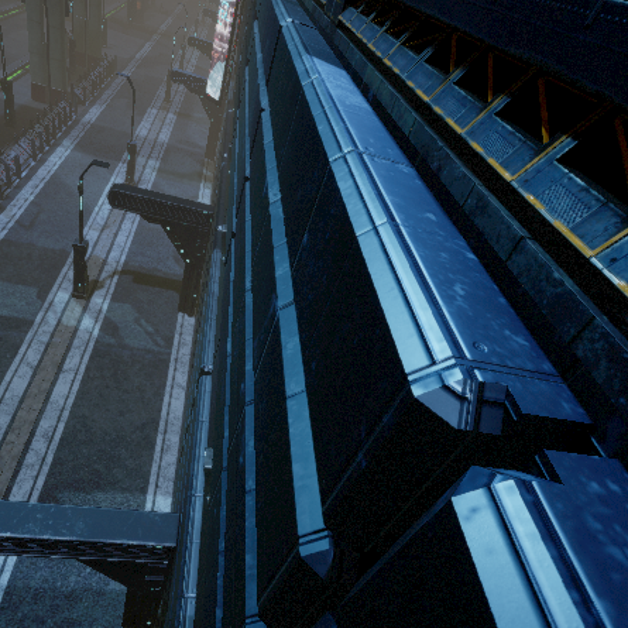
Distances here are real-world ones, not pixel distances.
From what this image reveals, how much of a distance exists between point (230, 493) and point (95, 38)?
4624 cm

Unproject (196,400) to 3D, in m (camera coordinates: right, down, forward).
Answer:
(-2.33, 1.72, 8.66)

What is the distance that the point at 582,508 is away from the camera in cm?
89

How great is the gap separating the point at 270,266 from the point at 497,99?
1.88 m

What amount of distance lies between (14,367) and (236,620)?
50.1 ft

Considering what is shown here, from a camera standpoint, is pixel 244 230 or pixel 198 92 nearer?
pixel 244 230

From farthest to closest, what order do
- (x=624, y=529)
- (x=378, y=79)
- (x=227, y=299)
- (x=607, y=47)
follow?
(x=227, y=299)
(x=378, y=79)
(x=607, y=47)
(x=624, y=529)

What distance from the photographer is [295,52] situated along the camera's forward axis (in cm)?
435

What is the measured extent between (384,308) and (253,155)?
532cm

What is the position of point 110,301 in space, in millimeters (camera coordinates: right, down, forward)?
(-8455, -476, 18356)

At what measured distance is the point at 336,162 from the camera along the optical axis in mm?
2297

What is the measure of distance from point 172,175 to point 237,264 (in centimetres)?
2628

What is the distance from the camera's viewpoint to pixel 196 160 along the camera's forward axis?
3246 centimetres

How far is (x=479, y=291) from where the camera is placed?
1.51 meters

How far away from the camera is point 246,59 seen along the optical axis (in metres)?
13.1

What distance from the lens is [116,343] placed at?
16.6 meters

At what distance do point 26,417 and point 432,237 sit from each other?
1504 cm

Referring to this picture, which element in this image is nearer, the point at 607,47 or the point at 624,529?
the point at 624,529

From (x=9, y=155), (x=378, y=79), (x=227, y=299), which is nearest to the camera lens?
(x=378, y=79)

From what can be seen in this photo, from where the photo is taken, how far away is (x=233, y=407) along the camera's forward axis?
3940 millimetres

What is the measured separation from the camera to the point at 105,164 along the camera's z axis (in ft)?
49.7

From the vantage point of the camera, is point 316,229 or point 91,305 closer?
point 316,229

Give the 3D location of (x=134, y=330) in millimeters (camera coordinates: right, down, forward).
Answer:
(-7123, 715, 17474)
